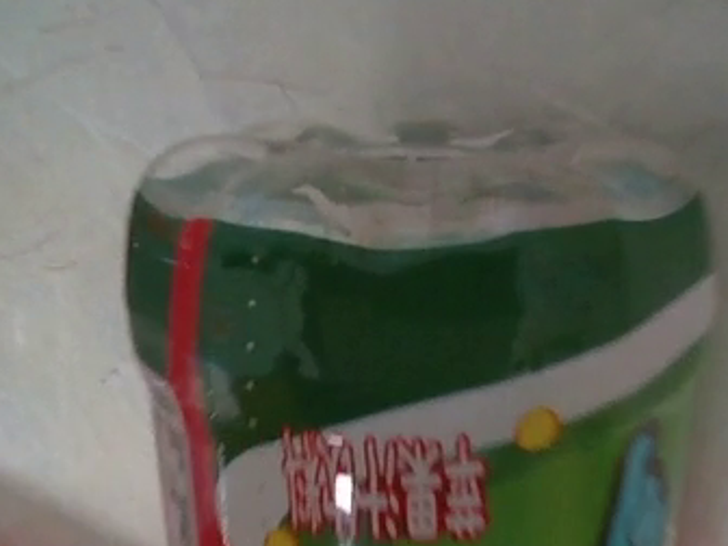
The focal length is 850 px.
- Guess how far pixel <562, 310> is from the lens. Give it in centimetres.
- approx. 6.8cm
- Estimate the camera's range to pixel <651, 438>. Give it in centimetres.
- approx. 7.7cm
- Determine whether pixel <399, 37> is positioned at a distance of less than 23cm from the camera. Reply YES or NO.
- YES
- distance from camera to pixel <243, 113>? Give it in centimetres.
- approx. 14.8cm
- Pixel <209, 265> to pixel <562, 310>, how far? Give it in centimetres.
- approx. 2.9cm
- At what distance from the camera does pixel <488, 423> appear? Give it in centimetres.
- approx. 6.8cm
